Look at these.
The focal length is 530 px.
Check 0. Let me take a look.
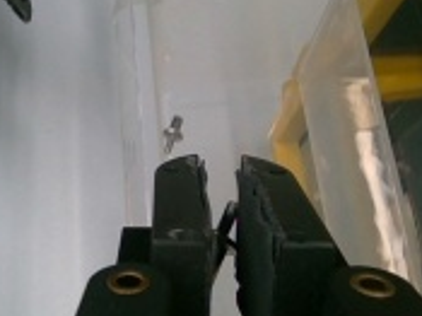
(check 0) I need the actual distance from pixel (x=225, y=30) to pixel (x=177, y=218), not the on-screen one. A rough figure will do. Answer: Roughly 131 millimeters
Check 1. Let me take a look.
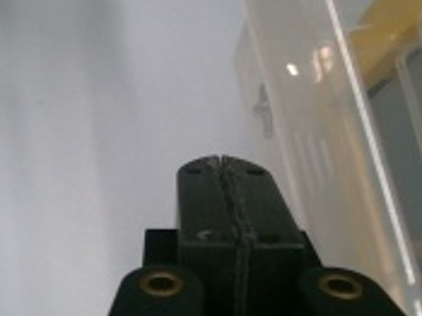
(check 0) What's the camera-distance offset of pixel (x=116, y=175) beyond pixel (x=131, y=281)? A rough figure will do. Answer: Roughly 284 millimeters
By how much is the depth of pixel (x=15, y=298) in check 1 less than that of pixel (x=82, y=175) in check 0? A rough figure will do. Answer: 95 millimeters
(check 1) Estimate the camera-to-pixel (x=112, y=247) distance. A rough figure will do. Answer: Roughly 272 millimeters
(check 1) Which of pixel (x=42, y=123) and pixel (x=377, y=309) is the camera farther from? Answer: Pixel (x=42, y=123)
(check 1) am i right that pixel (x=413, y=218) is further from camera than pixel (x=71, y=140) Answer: Nope
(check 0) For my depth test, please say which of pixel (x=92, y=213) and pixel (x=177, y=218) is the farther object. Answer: Pixel (x=92, y=213)
